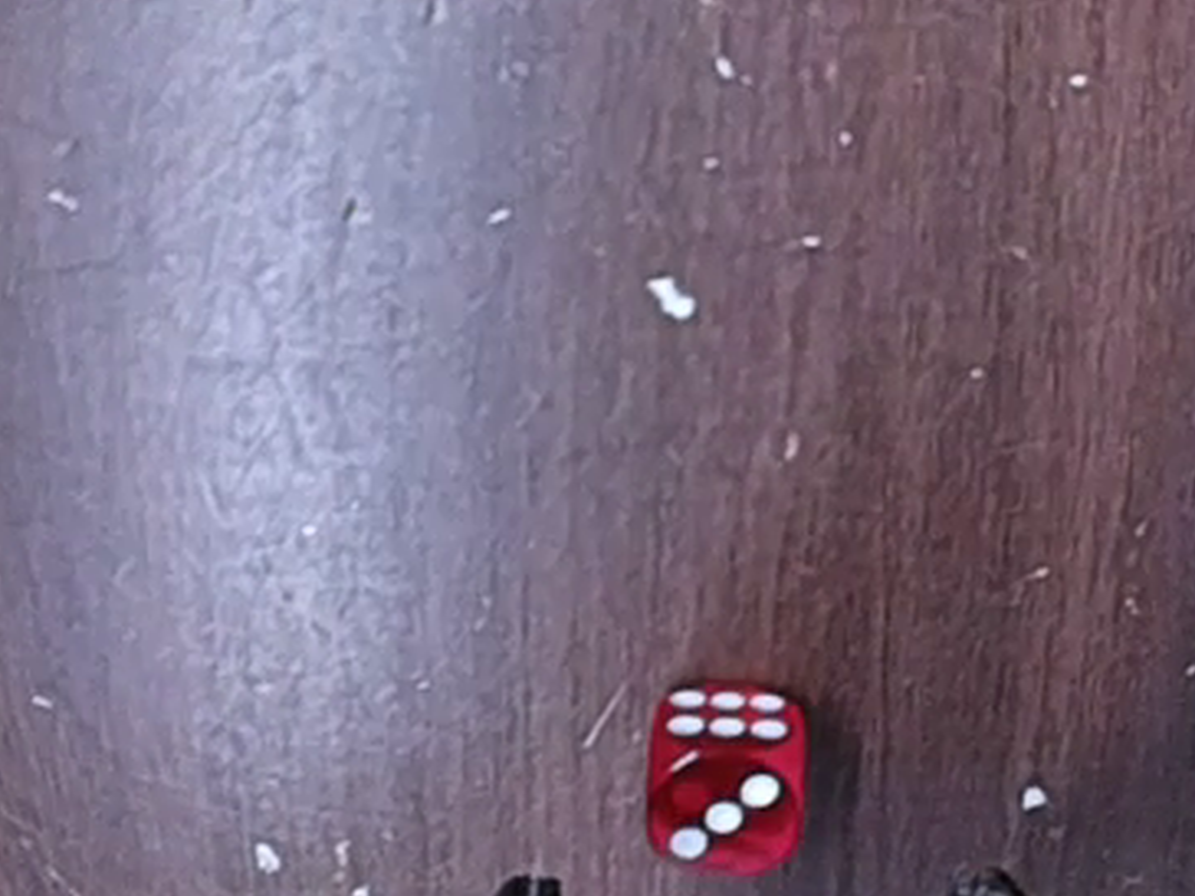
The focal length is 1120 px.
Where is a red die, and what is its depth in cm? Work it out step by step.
Location: (730, 740)
Edges: (651, 774), (802, 783)
Span in pixels = √((802 - 651)² + (783 - 774)²) = 151 px
True span ≈ 1.6 cm
Depth = focal length × true span / span in pixels = 1120 × 1.6 / 151 = 11.9 cm
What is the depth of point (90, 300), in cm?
11.3
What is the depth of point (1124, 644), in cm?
11.9
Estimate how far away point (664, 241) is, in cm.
11.2
